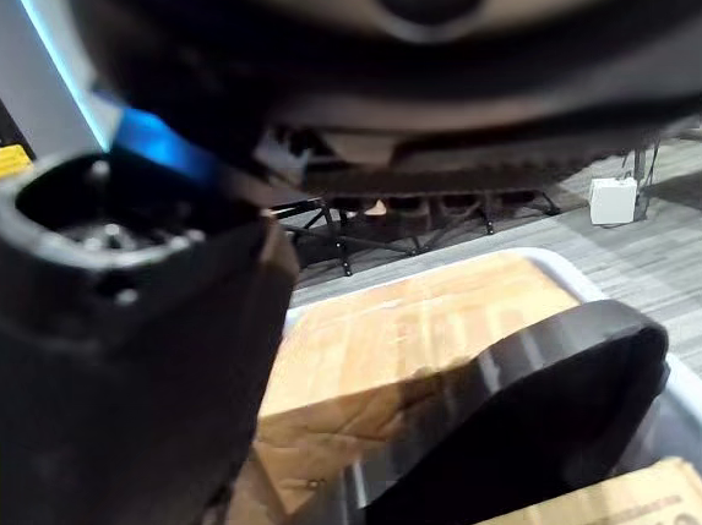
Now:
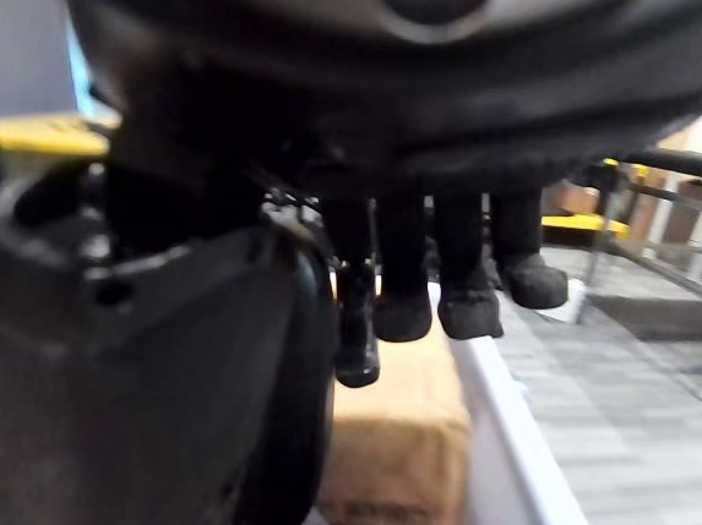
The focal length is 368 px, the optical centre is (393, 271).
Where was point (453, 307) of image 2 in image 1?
moved
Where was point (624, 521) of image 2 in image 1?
out of view
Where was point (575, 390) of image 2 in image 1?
[655, 285]
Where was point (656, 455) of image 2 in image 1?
out of view
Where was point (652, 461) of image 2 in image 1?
out of view
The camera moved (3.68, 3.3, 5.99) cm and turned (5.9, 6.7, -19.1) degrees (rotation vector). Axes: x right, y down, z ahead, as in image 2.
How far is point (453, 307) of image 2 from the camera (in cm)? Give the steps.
Same point in image 1: it moved, so can't triangulate
Estimated depth ~ 11.9 cm
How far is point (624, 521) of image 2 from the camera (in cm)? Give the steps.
Same point in image 1: out of view, so can't triangulate
Estimated depth ~ 77.0 cm
